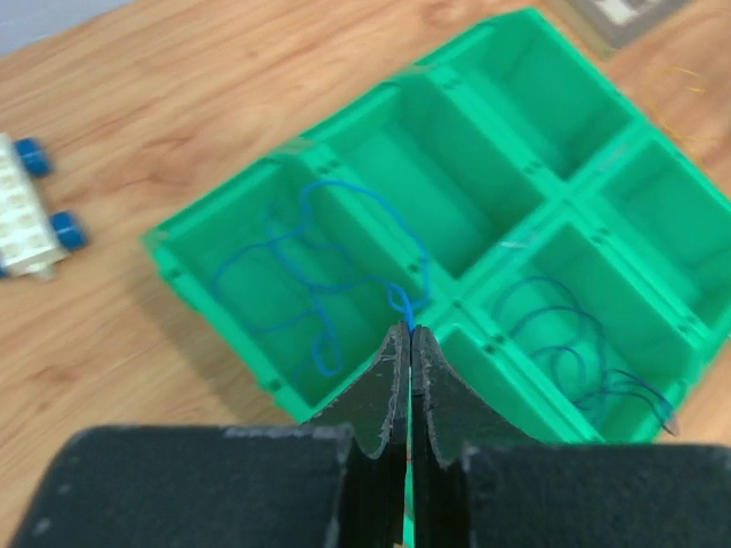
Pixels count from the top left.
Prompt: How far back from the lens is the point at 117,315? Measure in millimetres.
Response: The camera is 366 mm from the point at 117,315.

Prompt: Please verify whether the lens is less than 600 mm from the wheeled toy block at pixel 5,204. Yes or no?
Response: Yes.

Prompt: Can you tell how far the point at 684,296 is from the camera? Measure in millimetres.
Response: 428 mm or so.

